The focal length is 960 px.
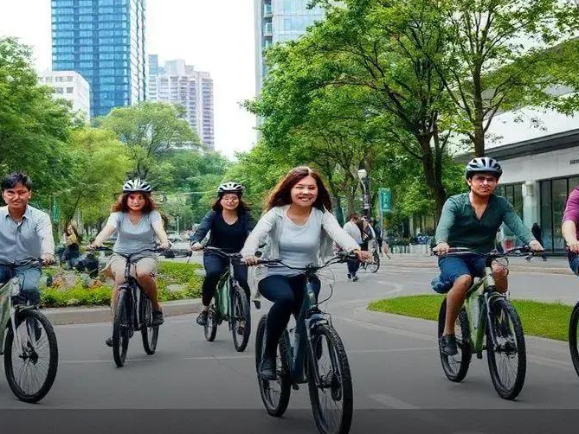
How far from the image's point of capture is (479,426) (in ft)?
20.0

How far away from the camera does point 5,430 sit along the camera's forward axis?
6094 mm

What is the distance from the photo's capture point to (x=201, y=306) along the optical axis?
16.5 m

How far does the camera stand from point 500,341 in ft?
23.3

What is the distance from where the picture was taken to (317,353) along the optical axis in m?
5.71

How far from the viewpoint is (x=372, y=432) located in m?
5.96

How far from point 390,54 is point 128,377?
88.0ft

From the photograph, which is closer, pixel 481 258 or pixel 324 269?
pixel 324 269

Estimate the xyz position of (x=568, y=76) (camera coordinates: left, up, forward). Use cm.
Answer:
(-770, 389, 2663)

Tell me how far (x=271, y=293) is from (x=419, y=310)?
27.1 feet

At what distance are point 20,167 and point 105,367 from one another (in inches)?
1574

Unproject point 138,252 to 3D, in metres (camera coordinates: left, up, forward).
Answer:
(1.52, -0.35, 9.69)

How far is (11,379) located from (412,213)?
199 feet

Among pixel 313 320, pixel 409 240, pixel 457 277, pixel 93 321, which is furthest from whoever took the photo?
pixel 409 240

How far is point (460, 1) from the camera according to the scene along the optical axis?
2919 cm

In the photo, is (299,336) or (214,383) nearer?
(299,336)

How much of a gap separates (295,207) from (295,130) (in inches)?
1276

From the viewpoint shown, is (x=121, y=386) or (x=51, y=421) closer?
(x=51, y=421)

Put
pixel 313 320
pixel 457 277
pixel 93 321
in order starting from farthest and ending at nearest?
pixel 93 321 → pixel 457 277 → pixel 313 320

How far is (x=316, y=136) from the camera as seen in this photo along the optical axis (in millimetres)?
46660

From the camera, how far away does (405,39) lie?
32.7 metres

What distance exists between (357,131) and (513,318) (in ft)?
107

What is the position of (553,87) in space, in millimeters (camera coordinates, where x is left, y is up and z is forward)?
(-10720, 5258, 39136)
